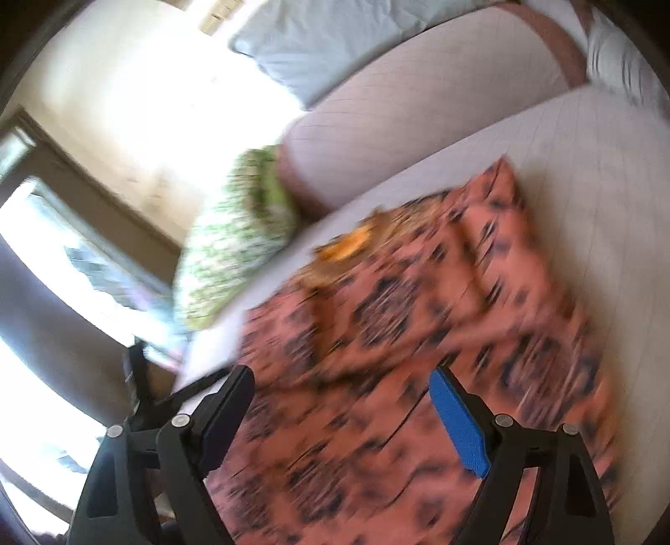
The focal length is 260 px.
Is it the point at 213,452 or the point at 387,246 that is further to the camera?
the point at 387,246

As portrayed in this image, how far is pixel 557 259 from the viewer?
167 mm

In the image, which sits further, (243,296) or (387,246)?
(243,296)

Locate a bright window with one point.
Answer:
[50,260]

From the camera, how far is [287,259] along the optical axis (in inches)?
23.94

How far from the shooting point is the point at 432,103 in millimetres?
355

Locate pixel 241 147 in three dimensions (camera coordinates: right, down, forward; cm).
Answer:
(-34.6, -52.6, 78.0)

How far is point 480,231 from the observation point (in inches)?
8.44

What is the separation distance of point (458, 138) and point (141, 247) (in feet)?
4.52

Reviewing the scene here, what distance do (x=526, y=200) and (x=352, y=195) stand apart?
1.238ft

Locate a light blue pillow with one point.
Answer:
[335,45]

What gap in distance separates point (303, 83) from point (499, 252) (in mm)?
599

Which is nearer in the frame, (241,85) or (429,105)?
(429,105)

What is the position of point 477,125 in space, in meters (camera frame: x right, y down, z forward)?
(0.254, -0.304, 0.344)

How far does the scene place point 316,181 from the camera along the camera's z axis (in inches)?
21.54

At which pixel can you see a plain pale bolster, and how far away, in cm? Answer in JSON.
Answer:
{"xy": [401, 122], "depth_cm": 40.0}

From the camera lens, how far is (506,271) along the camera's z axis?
175 millimetres

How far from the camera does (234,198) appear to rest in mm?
584

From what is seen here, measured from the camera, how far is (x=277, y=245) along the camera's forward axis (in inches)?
22.22

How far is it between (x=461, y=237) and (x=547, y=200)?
123 millimetres
